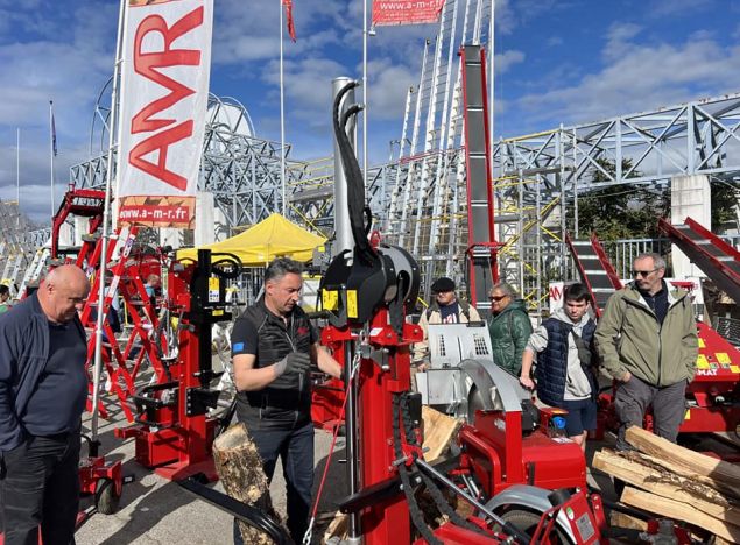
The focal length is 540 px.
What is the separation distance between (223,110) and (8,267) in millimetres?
11701

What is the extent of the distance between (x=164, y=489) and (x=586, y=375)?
3.62 metres

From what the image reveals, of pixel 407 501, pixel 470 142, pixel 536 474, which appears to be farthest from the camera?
pixel 470 142

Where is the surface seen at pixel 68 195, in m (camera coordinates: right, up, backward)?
(-3.39, 0.87, -6.07)

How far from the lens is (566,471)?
2.96m

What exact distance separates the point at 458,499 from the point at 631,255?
11.8 meters

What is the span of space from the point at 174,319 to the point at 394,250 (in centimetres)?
617

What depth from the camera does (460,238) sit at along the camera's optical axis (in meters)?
11.3

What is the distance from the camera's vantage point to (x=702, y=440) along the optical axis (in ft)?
17.8

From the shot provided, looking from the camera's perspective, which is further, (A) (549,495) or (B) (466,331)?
(B) (466,331)

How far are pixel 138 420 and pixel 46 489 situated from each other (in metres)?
2.56

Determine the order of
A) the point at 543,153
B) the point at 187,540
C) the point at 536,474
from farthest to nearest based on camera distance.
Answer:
the point at 543,153
the point at 187,540
the point at 536,474

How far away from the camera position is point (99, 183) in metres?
29.3

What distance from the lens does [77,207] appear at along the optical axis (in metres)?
6.26

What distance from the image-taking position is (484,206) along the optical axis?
868cm

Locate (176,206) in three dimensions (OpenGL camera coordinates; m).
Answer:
(-1.86, 0.63, -5.20)

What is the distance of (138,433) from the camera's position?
5.16 m

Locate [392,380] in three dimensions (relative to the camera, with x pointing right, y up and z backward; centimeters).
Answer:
(10, -49, -247)

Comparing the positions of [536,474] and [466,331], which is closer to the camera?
[536,474]

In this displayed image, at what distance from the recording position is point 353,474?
2582 mm

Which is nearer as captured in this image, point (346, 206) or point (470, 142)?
point (346, 206)

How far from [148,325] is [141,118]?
3.66 metres

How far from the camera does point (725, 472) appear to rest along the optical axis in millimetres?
3250
